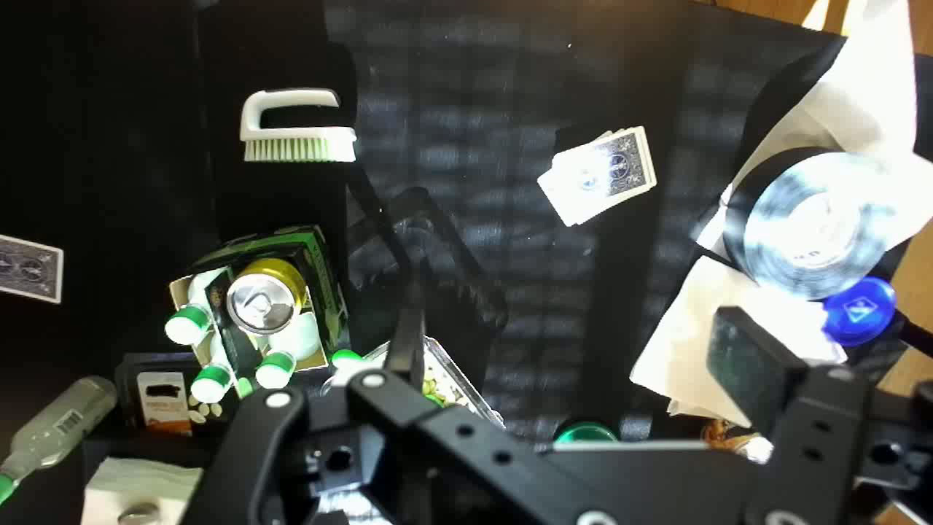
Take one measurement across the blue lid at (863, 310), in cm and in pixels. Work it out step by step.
Physical size ≈ 8.7 cm
Endpoints: (825, 332), (894, 293)
Size in pixels = sqrt((894 - 825)^2 + (332 - 293)^2) = 79 px
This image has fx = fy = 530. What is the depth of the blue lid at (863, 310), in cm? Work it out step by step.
Distance from the camera = focal length * physical size / size in pixels = 530 * 8.7 / 79 = 58.4 cm
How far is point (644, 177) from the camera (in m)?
0.553
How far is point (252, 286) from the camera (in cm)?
42.7
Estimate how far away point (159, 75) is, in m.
0.515
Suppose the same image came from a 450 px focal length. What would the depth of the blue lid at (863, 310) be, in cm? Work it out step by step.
Distance from the camera = focal length * physical size / size in pixels = 450 * 8.7 / 79 = 49.6 cm
